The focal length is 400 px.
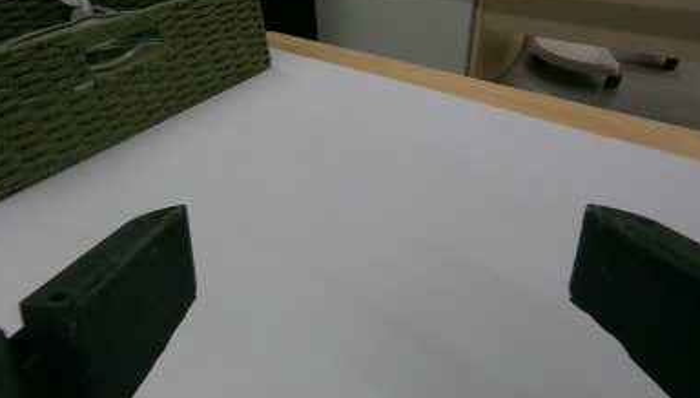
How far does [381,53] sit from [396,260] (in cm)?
155.0

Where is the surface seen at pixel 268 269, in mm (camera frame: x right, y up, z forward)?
(-60, -52, 294)

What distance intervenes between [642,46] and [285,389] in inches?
56.83

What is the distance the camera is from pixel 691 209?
31.1cm

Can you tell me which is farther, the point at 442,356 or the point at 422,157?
the point at 422,157

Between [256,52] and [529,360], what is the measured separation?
19.16 inches

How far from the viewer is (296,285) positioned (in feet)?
0.923

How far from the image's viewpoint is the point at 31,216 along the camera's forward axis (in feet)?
1.170

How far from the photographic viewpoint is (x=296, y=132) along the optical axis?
433mm

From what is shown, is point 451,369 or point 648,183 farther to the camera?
point 648,183

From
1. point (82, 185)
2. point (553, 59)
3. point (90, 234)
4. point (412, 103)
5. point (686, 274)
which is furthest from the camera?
point (553, 59)

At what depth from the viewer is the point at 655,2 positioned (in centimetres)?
111.2

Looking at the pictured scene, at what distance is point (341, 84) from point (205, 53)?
0.174m

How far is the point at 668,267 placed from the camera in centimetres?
6.9

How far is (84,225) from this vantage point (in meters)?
0.342

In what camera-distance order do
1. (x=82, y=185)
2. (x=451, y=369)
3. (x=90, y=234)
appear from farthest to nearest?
(x=82, y=185) > (x=90, y=234) > (x=451, y=369)

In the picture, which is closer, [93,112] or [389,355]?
[389,355]

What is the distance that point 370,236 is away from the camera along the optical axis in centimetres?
31.2

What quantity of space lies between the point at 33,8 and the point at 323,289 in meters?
0.585

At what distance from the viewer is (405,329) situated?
251 mm

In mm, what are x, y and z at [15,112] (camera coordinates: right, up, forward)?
(-312, 81, 362)

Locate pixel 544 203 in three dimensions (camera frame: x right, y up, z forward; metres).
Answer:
(0.160, -0.004, 0.327)

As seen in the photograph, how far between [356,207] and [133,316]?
10.72 inches
